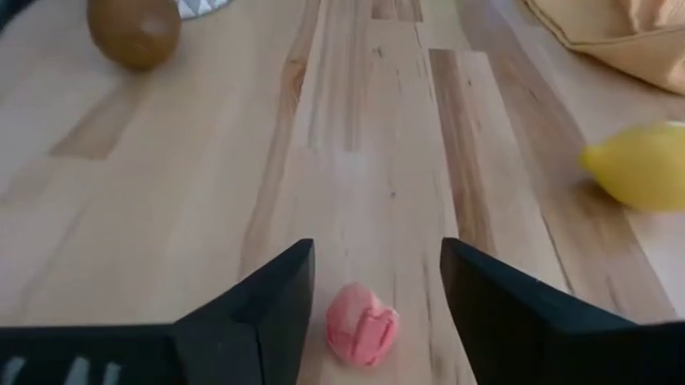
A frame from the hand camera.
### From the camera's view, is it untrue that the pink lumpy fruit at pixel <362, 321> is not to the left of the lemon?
yes

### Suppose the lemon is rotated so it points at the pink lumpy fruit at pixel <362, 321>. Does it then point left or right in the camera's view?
left

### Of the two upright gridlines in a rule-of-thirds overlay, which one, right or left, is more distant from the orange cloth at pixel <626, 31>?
left

